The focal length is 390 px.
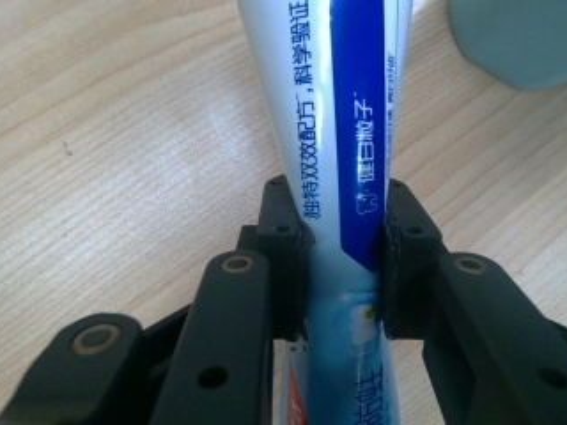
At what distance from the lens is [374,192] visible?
83mm

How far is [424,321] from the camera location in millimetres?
84

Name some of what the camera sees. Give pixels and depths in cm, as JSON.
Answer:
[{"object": "tube", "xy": [344, 160], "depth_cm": 8.0}]

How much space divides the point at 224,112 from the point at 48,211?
0.081 metres

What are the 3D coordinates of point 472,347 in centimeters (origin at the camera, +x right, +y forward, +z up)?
(3.0, 5.9, -2.2)

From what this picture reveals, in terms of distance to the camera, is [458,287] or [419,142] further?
[419,142]

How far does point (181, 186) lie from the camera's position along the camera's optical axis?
16.3cm

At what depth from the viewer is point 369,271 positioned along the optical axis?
8.7cm

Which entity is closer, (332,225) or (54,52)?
(332,225)

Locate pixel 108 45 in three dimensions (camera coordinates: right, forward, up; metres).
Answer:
(-0.072, 0.163, 0.069)

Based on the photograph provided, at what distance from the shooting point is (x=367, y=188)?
82mm

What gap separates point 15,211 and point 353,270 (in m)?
0.143

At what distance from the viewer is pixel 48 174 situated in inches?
6.31

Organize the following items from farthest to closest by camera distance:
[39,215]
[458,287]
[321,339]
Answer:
1. [39,215]
2. [321,339]
3. [458,287]

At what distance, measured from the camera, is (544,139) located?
17.1 cm

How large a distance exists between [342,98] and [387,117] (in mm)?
10

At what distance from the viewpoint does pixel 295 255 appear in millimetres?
81

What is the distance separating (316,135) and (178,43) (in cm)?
11.4
